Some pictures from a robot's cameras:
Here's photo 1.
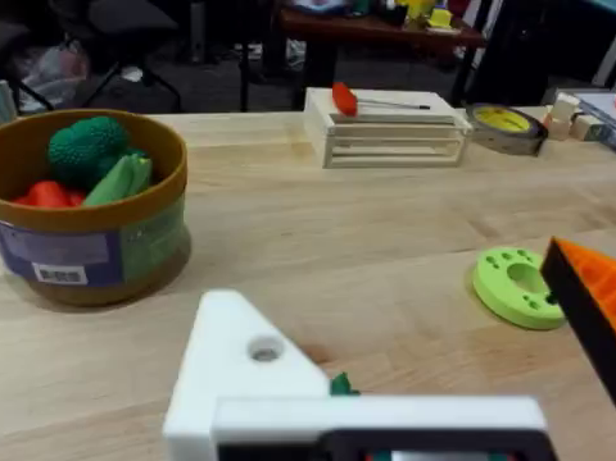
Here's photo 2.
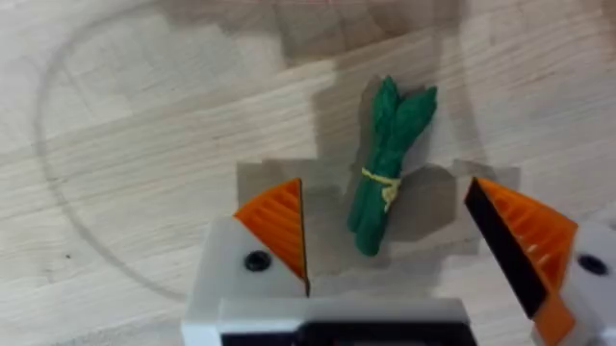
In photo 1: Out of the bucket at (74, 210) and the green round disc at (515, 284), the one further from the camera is the green round disc.
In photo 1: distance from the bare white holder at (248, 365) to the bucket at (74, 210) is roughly 18.6 cm
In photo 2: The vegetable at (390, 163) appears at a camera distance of 19.8 cm.
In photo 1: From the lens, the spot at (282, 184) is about 51.1 cm away.
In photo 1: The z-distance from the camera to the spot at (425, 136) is 57.7 cm.
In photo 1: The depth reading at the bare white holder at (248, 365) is 15.1 cm.
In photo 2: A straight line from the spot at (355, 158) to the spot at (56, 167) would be 18.6 cm long.
